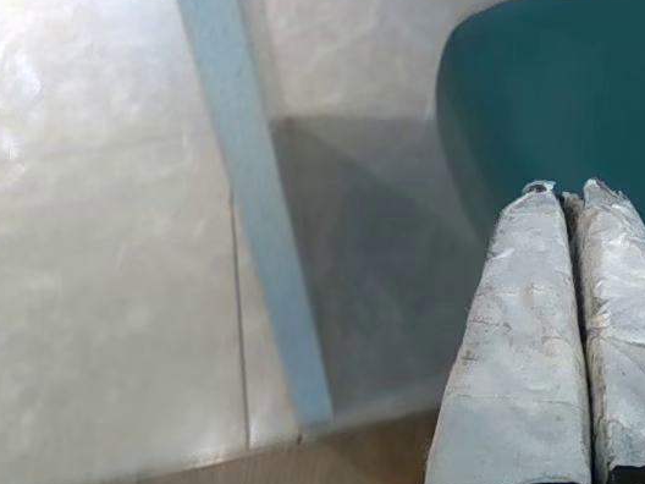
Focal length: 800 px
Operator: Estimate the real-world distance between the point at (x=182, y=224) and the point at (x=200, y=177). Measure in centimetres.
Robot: approx 10.4 cm
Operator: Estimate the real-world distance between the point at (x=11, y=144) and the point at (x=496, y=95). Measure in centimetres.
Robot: approx 122.1 cm
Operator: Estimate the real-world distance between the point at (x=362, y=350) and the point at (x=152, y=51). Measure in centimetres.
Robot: approx 83.2 cm
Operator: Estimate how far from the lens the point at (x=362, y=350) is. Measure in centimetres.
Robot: 102.4 cm, roughly.
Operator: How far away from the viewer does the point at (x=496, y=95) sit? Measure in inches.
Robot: 13.4 in from the camera.
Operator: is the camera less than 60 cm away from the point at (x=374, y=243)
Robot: No.
